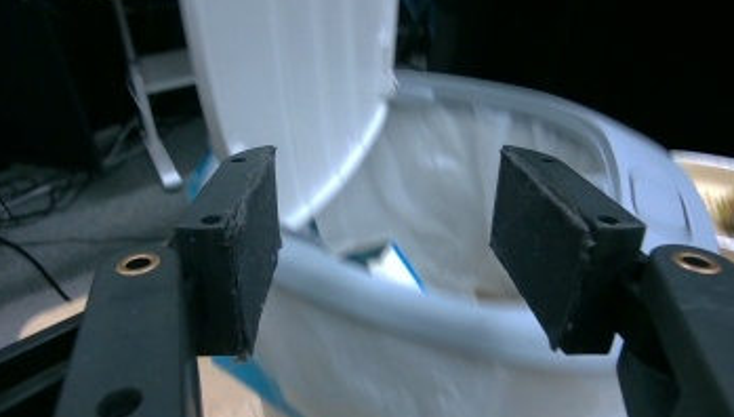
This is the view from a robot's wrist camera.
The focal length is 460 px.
Is the point at (634, 245) at a shallower depth than the point at (299, 262)? (yes/no) Answer: Yes.
Is it the point at (57, 304) or the point at (116, 133) that's closer to the camera? Answer: The point at (57, 304).
depth from camera for the point at (678, 333)
(Unit: cm) Answer: 6.1cm.
Distance to the point at (167, 114) exceeds distance to the point at (287, 135) by how much? (Unit: cm) Answer: 191.0cm.
If you stretched a string from the point at (57, 304) straight to the point at (678, 333), how long would it be? (Unit: cm) Answer: 153.6cm.
How long would a straight line from the point at (287, 135) to the point at (299, 262) be? (Unit: cm) Answer: 6.5cm.
